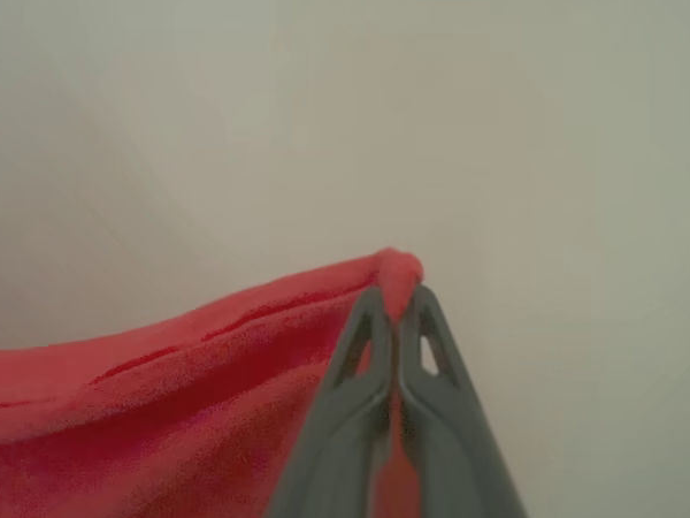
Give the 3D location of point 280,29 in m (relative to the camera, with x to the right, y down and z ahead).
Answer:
(-0.031, -0.110, 0.272)

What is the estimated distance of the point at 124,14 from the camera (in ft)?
0.933

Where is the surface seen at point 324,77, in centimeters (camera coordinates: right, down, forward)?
(-1.0, -9.3, 29.1)

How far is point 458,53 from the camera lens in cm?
27.7

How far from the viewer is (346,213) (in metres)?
0.328

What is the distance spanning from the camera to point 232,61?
298 millimetres

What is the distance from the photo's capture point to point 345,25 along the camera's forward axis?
264 mm

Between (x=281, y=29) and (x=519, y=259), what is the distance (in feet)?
0.689

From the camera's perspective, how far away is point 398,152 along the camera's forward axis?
31.8 cm

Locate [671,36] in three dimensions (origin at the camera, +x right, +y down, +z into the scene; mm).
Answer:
(166, -114, 266)

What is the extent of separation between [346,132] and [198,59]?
86mm

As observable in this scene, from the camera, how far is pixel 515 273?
1.237ft

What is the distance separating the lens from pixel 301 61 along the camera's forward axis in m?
0.284

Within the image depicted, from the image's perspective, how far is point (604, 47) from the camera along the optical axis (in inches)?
10.79
